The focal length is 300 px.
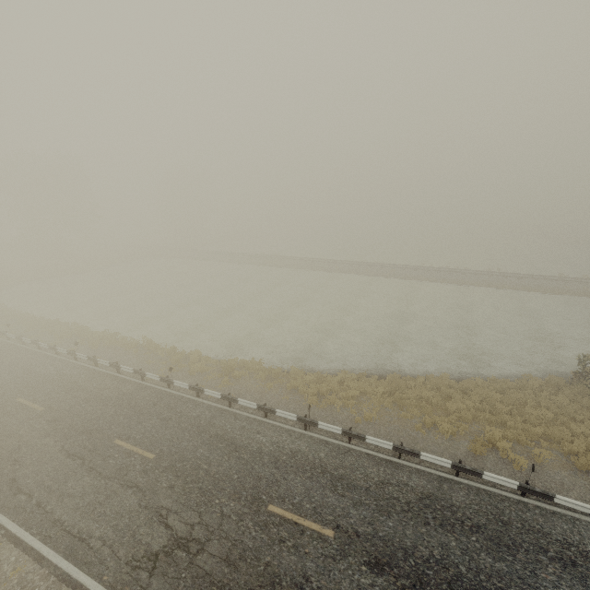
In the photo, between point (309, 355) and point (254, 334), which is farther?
point (254, 334)

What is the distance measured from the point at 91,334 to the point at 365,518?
76.0ft

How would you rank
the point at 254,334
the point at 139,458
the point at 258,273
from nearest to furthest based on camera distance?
the point at 139,458
the point at 254,334
the point at 258,273

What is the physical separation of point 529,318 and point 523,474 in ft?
64.0

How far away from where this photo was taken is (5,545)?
909cm

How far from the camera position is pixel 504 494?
10195 millimetres

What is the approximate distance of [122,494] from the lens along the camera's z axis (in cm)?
1034

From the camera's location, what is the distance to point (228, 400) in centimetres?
1420

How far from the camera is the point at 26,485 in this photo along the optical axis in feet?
35.4

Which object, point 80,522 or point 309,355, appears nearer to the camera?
point 80,522

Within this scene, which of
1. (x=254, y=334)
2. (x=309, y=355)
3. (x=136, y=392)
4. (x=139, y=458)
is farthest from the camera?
(x=254, y=334)

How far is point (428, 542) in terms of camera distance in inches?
344

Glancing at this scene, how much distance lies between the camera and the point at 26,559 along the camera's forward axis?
8727 millimetres

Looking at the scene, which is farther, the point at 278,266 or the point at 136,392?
the point at 278,266

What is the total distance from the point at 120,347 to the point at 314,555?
18.7 metres

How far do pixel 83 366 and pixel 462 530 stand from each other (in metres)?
20.8

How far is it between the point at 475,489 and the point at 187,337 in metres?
20.2

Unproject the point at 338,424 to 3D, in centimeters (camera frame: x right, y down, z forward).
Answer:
(203, 600, 1366)
